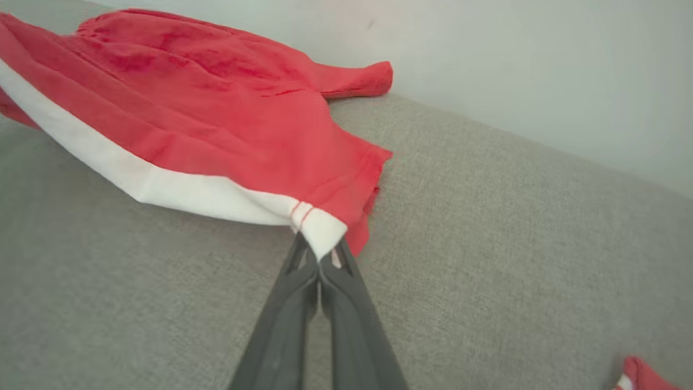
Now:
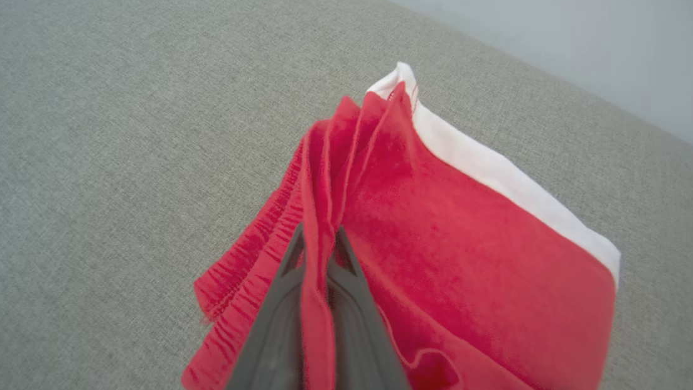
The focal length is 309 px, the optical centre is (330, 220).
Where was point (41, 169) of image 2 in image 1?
out of view
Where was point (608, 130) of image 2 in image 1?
[355, 110]
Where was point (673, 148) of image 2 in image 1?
[408, 117]
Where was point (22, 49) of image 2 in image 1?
out of view
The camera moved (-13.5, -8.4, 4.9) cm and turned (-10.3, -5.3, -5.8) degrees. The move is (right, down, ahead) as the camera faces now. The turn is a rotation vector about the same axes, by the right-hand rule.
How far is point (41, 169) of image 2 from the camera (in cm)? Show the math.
Same point in image 1: out of view, so can't triangulate
Estimated depth ≈ 18.8 cm
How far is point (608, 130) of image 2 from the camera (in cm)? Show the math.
Same point in image 1: (355, 110)
Lens distortion: too large to triangulate
Estimated depth ≈ 21.2 cm
